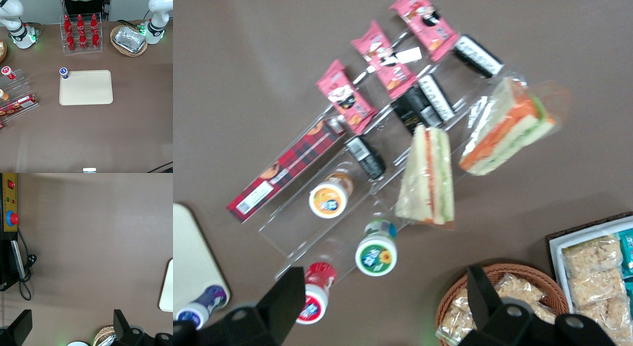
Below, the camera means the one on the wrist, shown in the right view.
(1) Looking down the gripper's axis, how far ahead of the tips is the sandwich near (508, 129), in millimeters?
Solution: 196 millimeters
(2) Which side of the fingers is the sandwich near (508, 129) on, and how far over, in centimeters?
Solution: 13.3 centimeters to the right
